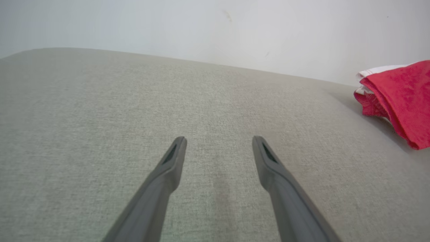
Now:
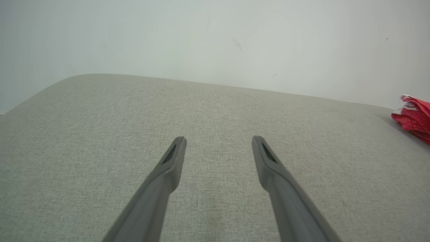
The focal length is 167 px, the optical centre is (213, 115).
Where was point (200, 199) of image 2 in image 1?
[175, 217]
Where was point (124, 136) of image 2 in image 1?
[73, 127]
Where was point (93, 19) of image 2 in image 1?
out of view
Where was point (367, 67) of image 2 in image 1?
[363, 48]
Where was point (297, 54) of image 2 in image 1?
[292, 31]
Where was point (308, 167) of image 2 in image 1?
[314, 163]
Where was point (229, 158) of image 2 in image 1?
[218, 155]
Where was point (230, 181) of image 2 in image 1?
[219, 187]
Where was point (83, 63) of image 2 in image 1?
[43, 36]
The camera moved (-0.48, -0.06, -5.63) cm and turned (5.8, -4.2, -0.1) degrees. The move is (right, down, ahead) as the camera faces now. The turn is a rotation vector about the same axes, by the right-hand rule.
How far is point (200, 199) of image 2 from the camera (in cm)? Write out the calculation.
Same point in image 1: (175, 217)
Lens distortion: small
With the camera's turn undone = (175, 217) rotated by (-5.8, 4.2, 0.1) degrees = (185, 240)
Shift in y = 240 - 199 = 41 px
Pixels from centre = 240 - 115 = 125 px
Depth = (focal length · move down - pixels from centre · move ahead) / shift = (167 · (-0.06) - 125 · (-5.63)) / 41 = (-10.02 - (-703.75)) / 41 = 693.73 / 41 = 16.9 cm
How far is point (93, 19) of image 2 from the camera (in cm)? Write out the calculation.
Same point in image 1: out of view, so can't triangulate
Depth ≈ 49.1 cm
